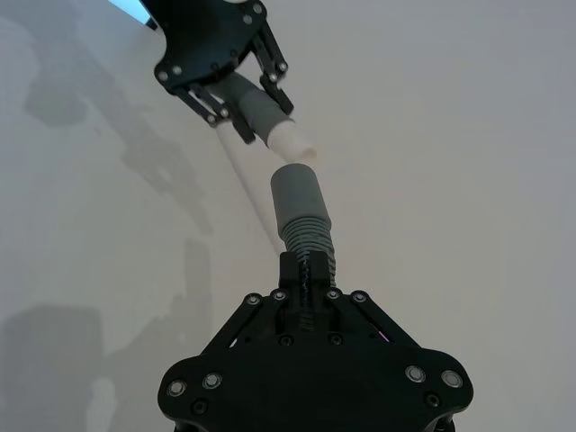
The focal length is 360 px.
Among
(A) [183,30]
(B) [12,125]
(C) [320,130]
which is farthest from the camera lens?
(C) [320,130]

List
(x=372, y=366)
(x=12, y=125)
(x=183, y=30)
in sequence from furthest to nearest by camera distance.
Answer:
(x=12, y=125)
(x=183, y=30)
(x=372, y=366)

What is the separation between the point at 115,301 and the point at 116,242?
0.197ft

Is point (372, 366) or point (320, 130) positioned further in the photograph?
point (320, 130)

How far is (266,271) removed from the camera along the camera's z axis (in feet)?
1.50

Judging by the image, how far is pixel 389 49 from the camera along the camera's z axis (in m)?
0.56

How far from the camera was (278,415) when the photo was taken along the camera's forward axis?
9.5 centimetres

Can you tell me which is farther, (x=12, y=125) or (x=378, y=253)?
(x=378, y=253)

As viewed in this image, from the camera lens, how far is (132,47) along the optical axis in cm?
52.2

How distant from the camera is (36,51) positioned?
0.41 meters

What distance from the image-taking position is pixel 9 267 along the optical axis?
254mm

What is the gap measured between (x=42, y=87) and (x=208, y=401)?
1.379 ft

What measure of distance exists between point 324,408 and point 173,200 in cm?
35.9

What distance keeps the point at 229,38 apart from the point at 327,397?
21.8cm

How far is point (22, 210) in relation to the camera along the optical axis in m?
0.29

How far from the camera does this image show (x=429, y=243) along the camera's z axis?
1.513ft

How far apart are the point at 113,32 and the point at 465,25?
1.757ft

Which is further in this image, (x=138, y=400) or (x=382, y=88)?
(x=382, y=88)

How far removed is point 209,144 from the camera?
536mm

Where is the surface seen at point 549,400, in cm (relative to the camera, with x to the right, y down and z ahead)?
(28.1, 20.0, 38.0)

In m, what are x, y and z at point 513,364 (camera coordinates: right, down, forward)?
(0.253, 0.168, 0.396)

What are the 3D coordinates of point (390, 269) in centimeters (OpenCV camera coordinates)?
(13.8, 7.4, 48.7)

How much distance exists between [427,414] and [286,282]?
0.255ft
